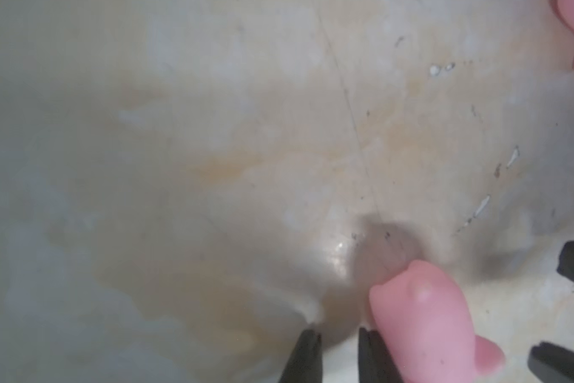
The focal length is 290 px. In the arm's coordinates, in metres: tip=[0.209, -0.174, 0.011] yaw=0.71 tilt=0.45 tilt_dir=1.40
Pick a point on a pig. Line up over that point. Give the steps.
Pig: at (422, 326)
Going straight down, the gripper lands at: (329, 333)
Error right in the picture ≈ 0.020 m
Error up in the picture ≈ 0.011 m
Picture right, in the arm's axes = (cos(yaw), sin(yaw)) = (cos(0.71), sin(0.71)) = (0.758, 0.652)
Picture up, in the arm's axes = (-sin(yaw), cos(yaw)) = (-0.652, 0.758)
Move = error right * picture right + error up * picture up = 0.020 * (0.758, 0.652) + 0.011 * (-0.652, 0.758) = (0.008, 0.021) m
Goal = tip + move = (0.209, -0.174) + (0.008, 0.021) = (0.217, -0.153) m
Length of the move = sqrt(0.008^2 + 0.021^2) = 0.022 m
Lined up before the move (within 0.02 m)? 0.022 >= 0.02, so no
